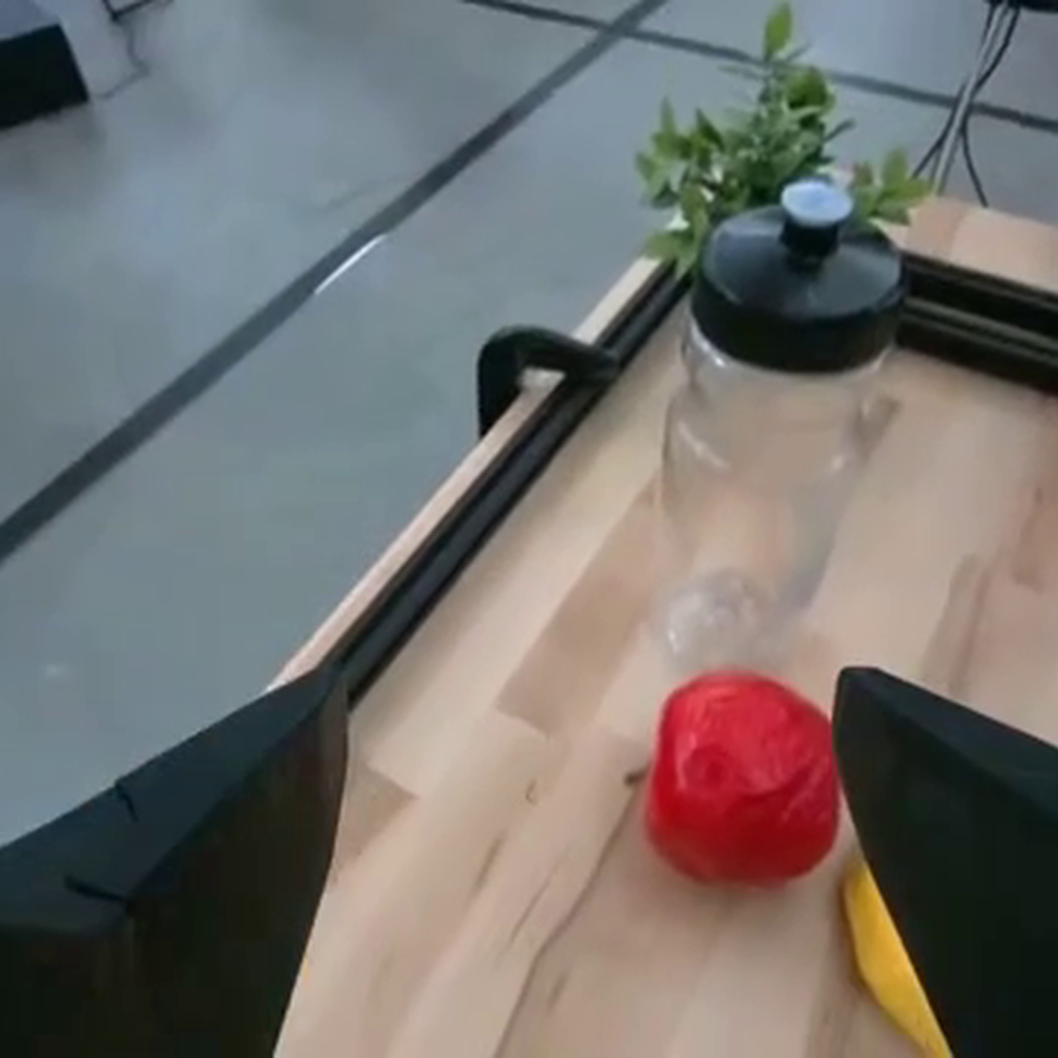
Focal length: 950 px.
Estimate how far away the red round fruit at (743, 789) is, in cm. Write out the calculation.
Physical size ≈ 7.4 cm
Endpoints: (736, 879), (752, 674)
Size in the image = √((752 − 736)² + (879 − 674)²) = 206 px
Depth = focal length × physical size ÷ size in the image = 950 × 7.4 ÷ 206 = 34.1 cm
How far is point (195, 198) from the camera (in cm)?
239.5
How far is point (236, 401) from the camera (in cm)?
188.3
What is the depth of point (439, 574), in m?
0.469
